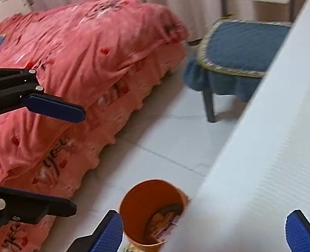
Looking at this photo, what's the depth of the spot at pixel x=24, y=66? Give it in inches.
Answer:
45.6 in
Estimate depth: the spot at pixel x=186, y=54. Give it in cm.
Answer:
155.6 cm
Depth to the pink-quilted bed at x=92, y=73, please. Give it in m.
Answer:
1.043 m
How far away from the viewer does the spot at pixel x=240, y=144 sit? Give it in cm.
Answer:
31.0 cm
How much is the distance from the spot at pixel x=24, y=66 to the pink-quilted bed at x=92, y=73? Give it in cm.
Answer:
46.1 cm
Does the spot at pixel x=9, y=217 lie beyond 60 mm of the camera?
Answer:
yes
